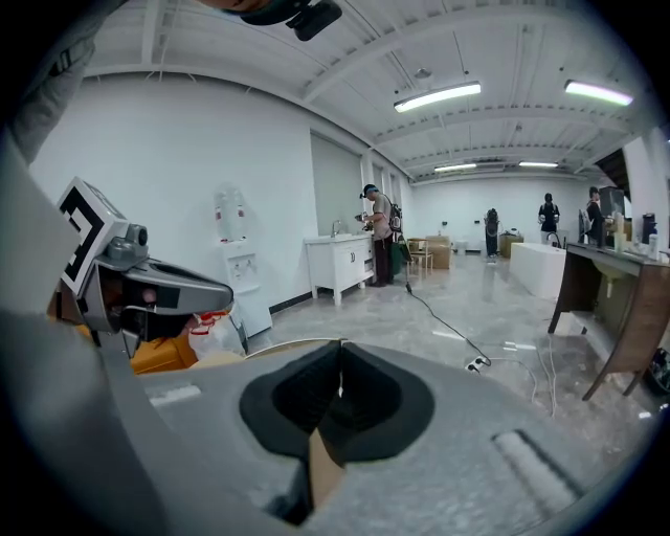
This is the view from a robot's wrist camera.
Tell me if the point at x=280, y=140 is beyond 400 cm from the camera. No
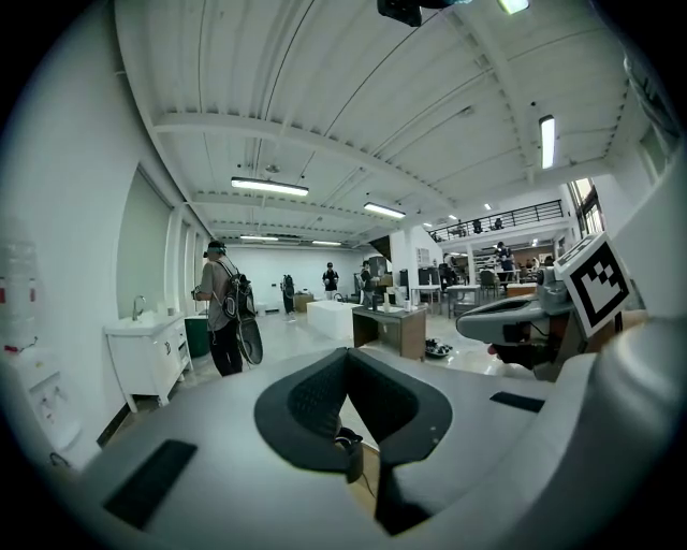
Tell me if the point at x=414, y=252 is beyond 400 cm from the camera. Yes
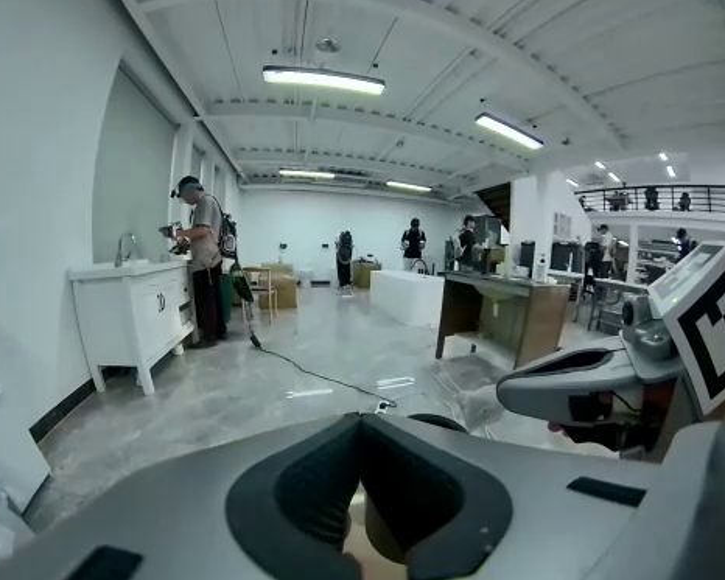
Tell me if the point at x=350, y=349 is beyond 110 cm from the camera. Yes
